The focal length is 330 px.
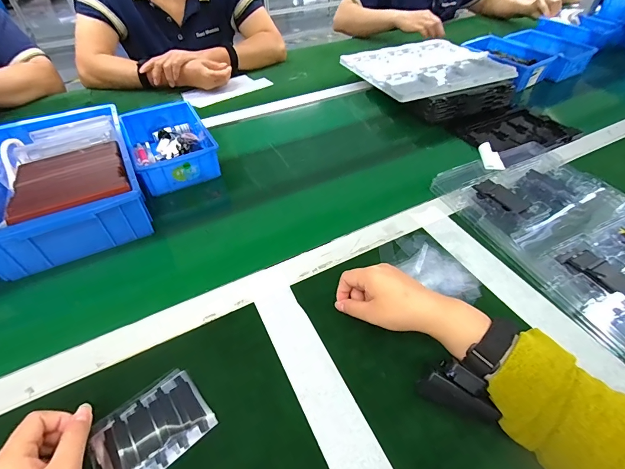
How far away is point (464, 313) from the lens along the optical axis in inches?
12.99

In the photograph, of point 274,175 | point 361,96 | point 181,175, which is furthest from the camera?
point 361,96

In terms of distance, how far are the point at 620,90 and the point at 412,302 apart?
121.0cm

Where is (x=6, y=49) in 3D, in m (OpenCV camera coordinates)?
(-0.749, -0.454, 0.815)

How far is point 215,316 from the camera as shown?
402mm

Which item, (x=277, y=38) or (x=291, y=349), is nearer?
(x=291, y=349)

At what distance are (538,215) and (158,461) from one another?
56.6cm

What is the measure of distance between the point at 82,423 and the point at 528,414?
0.385 metres

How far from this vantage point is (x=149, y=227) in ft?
1.597

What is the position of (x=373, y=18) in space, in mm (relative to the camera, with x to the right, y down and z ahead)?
(187, -667, 1028)

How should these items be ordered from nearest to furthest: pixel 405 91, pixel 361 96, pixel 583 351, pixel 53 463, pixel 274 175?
pixel 53 463
pixel 583 351
pixel 274 175
pixel 405 91
pixel 361 96

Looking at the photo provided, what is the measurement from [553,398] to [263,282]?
1.036ft

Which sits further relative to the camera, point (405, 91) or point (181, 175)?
point (405, 91)

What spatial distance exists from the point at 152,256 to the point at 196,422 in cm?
35.9

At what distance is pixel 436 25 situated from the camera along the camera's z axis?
0.926 metres

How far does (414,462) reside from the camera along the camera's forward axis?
303mm

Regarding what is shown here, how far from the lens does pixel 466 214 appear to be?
1.682 ft

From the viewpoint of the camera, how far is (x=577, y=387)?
0.283 metres

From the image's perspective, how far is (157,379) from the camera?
0.353 metres

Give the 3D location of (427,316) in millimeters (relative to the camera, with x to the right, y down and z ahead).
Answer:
(115, 82, 333)

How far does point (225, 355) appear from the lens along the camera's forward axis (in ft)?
1.216

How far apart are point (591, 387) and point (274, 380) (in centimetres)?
28.8

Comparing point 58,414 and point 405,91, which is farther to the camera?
point 405,91
